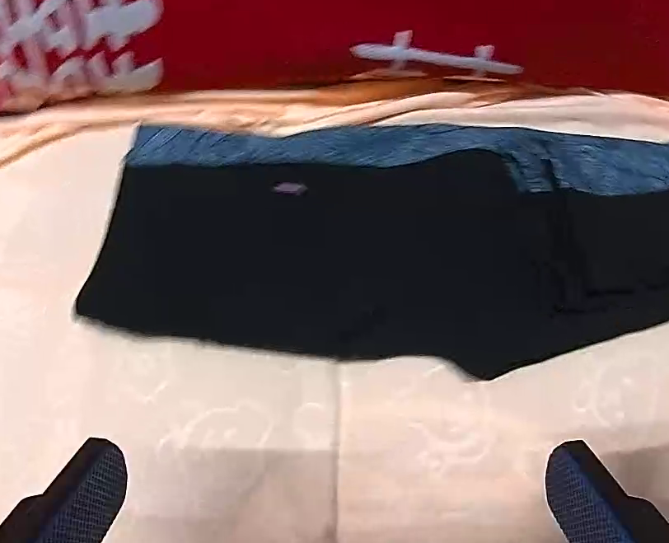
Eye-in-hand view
> Does the camera see the point at (495, 148) at a greater distance than the point at (531, 330)?
Yes.
> Does the camera see the point at (418, 309) at a greater distance than the point at (58, 99)?
No.
> Does the camera see the point at (117, 245) at a greater distance than the point at (575, 486)?
Yes.
> What's the depth to the point at (263, 398)?
0.365 metres.
